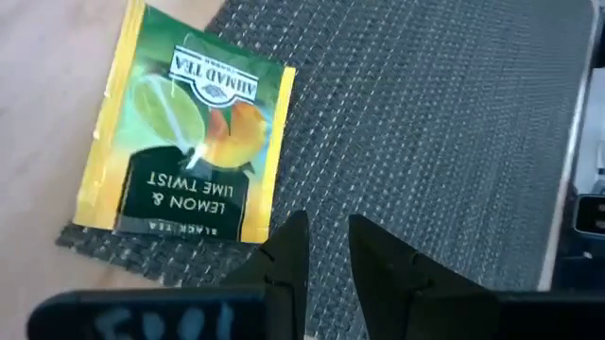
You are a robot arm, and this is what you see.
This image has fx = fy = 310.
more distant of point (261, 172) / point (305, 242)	Point (261, 172)
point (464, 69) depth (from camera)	9 inches
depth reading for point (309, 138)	6 inches
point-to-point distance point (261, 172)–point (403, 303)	3 inches
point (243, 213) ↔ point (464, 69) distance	8 inches
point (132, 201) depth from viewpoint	4 inches
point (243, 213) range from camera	5 inches
